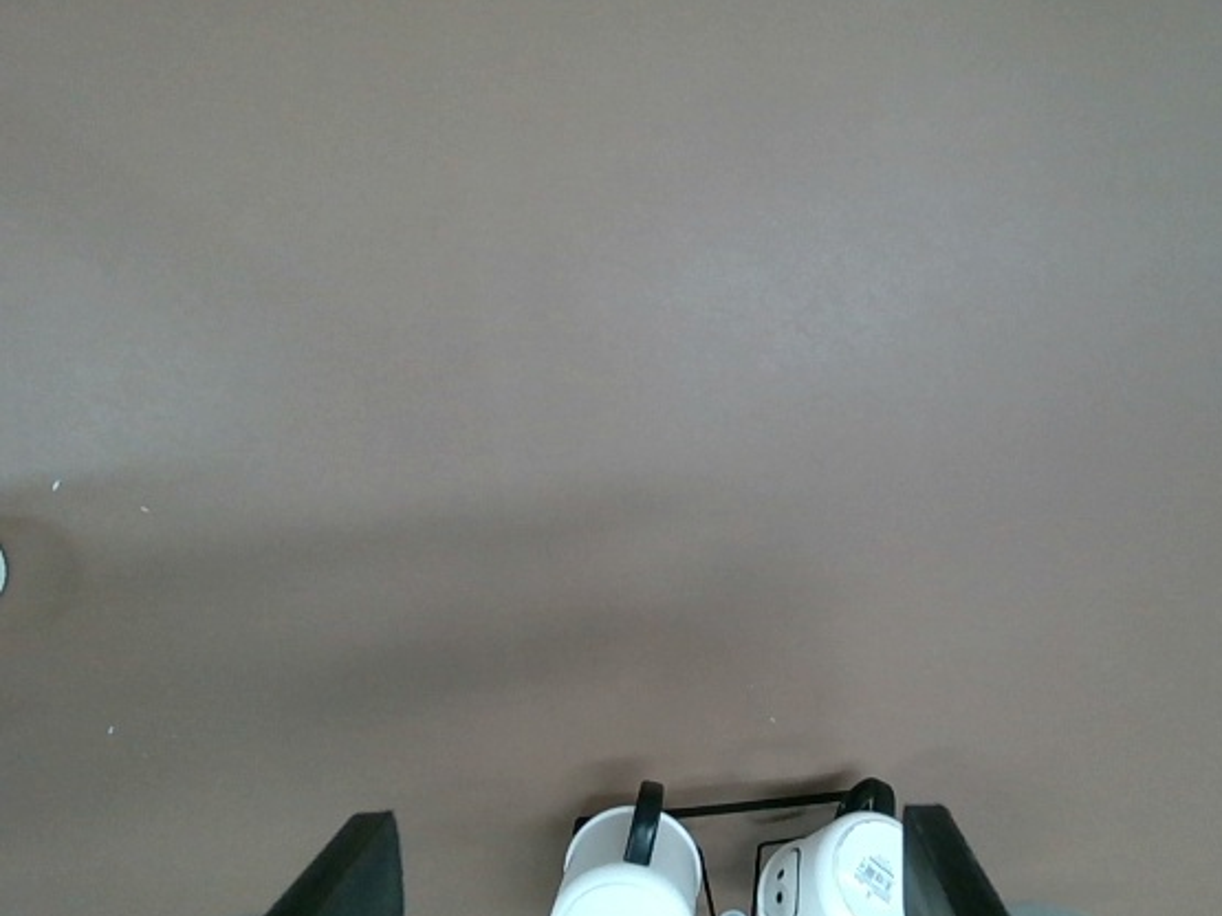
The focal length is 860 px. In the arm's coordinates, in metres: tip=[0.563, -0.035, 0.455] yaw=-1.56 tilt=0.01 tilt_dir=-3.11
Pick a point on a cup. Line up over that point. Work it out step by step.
Cup: at (624, 910)
Spot straight below the gripper: (688, 514)
Error right in the image ≈ -0.040 m
Error up in the image ≈ -0.214 m
Image right, in the arm's axes = (cos(yaw), sin(yaw)) = (cos(-1.56), sin(-1.56)) = (0.011, -1.000)
Image up, in the arm's axes = (-sin(yaw), cos(yaw)) = (1.000, 0.011)
Move = error right * image right + error up * image up = -0.040 * (0.011, -1.000) + (-0.214) * (1.000, 0.011) = (-0.214, 0.038) m
Goal = tip + move = (0.563, -0.035) + (-0.214, 0.038) = (0.349, 0.003) m
Length of the move = sqrt((-0.214)^2 + 0.038^2) = 0.217 m
Lined up before the move (within 0.02 m)? 0.217 >= 0.02, so no
